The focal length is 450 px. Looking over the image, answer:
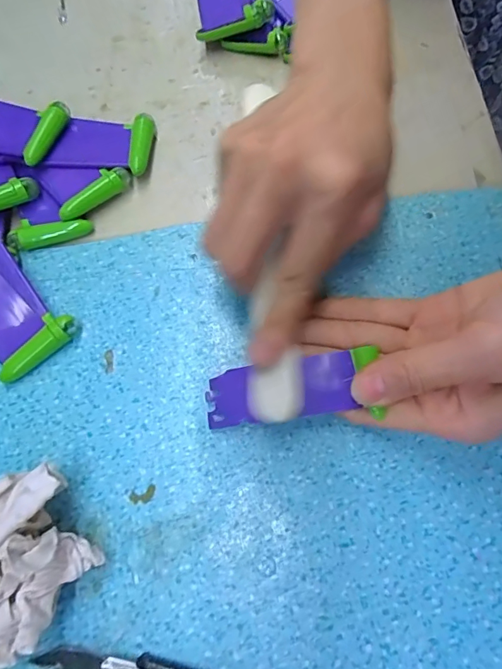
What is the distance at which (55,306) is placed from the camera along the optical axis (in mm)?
238

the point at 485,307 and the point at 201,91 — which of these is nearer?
the point at 485,307

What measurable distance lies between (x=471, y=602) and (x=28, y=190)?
0.29 metres

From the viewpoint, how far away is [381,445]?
0.694 ft

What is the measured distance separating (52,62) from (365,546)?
0.34 m

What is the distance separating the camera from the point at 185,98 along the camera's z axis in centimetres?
27.6

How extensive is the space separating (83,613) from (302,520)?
0.10 meters

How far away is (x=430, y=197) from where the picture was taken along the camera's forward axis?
24.4 cm

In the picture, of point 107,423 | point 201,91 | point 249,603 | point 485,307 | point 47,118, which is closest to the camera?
point 485,307

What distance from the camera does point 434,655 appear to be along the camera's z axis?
18.8 cm

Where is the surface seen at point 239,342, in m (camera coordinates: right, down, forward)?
(-0.006, 0.002, 0.227)

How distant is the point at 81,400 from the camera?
0.22 metres

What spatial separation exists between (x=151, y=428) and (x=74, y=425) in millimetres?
38

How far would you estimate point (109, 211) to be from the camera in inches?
9.98

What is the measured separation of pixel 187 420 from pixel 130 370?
1.53 inches

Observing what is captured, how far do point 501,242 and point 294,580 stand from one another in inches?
7.70

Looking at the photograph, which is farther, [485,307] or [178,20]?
[178,20]

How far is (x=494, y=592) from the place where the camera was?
0.19 meters

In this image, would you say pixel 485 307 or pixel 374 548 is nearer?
pixel 485 307

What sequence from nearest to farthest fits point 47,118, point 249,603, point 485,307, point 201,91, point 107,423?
1. point 485,307
2. point 249,603
3. point 107,423
4. point 47,118
5. point 201,91

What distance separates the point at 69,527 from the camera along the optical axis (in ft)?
0.68

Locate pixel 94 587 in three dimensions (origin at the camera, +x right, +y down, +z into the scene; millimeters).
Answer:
(-68, 107, 201)

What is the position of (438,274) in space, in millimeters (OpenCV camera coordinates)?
(98, -33, 231)
